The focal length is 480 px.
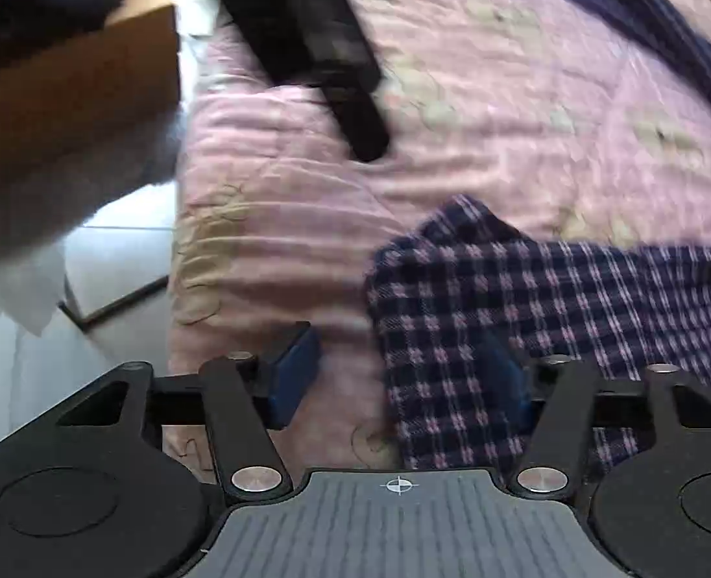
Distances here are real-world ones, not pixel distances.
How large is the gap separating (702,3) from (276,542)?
0.640 metres

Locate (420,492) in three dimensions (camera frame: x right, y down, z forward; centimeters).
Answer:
(0.8, 2.8, 6.1)

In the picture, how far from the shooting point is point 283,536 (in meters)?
0.053

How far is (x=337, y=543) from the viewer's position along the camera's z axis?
0.052m

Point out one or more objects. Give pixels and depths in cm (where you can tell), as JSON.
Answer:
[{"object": "dark garment", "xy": [6, 9]}, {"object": "small crosshair", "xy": [396, 485], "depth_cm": 6.3}]

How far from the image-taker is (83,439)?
6.7 cm

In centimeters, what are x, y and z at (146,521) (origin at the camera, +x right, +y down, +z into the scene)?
(-2.7, 3.0, 5.3)

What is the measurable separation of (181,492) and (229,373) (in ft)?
0.130

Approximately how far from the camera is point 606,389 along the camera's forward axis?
8.6 cm

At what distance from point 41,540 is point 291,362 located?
2.79 inches

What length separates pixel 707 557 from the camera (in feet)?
0.133

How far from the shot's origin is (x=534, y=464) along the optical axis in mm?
65

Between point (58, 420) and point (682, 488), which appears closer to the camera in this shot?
point (682, 488)

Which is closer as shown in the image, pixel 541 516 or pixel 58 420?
pixel 541 516

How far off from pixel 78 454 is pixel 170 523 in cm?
2.2

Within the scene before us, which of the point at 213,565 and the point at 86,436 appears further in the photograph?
the point at 86,436

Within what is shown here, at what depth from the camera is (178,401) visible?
91 millimetres

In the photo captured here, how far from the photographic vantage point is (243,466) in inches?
2.67
